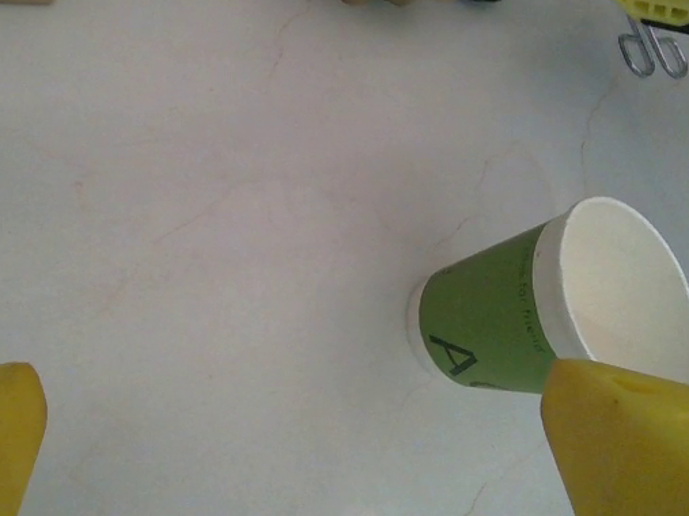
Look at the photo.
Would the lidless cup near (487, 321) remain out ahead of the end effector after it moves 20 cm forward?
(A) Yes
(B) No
B
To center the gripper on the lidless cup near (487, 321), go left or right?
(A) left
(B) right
B
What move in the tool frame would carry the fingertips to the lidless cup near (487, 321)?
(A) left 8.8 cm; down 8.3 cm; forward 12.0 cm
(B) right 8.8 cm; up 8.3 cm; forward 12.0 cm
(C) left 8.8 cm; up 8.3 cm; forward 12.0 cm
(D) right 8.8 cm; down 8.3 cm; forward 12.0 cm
D
